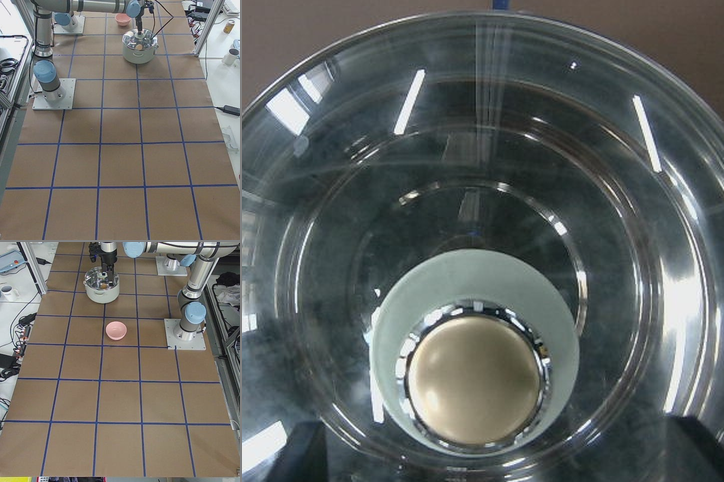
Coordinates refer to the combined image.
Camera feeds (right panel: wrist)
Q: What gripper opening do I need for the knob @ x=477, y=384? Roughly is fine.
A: 4 centimeters
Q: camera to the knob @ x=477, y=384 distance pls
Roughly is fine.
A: 15 centimeters
